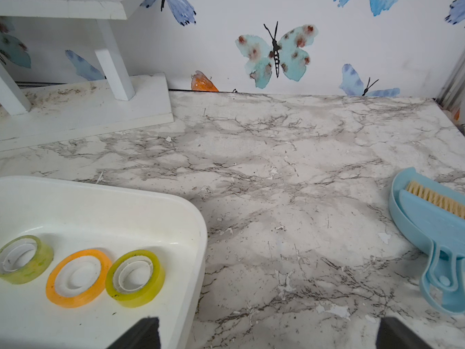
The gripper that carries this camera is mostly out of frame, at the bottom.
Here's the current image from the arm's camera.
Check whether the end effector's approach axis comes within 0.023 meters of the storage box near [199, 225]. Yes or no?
no
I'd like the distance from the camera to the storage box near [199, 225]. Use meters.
0.199
